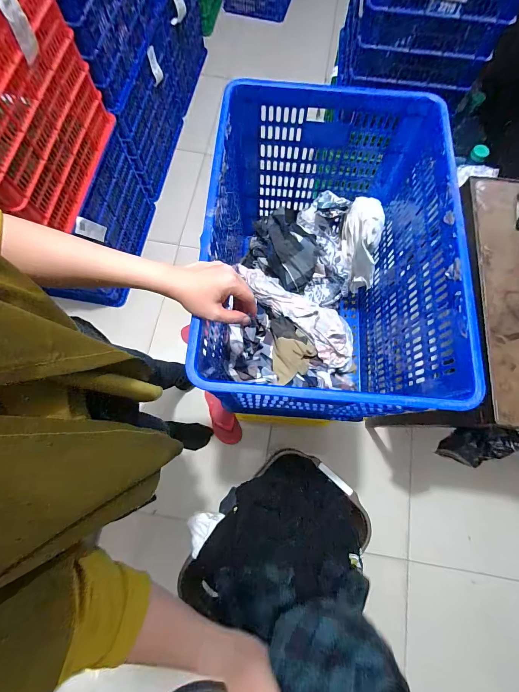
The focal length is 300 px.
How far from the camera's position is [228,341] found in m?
0.689

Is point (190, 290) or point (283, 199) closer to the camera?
point (190, 290)

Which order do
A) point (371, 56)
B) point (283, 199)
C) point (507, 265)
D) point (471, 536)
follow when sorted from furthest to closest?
point (471, 536) → point (371, 56) → point (283, 199) → point (507, 265)

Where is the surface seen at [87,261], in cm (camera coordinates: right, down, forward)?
(-21.2, -10.5, 37.5)

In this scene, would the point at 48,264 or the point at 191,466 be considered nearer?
the point at 48,264

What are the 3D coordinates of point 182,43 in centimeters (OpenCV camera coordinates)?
(-41.3, -162.4, 162.2)

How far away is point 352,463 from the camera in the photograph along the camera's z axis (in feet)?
4.507

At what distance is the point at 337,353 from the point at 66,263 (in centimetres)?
61.9

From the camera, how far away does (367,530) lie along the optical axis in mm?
930

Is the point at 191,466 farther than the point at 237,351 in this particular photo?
Yes

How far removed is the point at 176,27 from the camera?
1.524 metres

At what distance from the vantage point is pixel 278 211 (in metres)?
0.837

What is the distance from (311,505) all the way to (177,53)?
2.183 metres

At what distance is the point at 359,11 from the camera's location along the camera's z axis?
3.083ft

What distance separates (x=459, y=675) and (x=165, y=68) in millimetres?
3045

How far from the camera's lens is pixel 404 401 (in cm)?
41.3

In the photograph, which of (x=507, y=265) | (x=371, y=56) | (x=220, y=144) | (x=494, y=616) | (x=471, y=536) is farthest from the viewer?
(x=494, y=616)

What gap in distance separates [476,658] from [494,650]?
3.50 inches

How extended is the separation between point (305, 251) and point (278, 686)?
0.760m

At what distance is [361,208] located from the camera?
768mm

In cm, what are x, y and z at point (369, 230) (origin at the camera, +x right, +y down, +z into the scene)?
(26.1, -27.1, 70.4)

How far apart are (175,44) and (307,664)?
231.3 centimetres

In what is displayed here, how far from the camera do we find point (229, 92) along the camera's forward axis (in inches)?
22.63
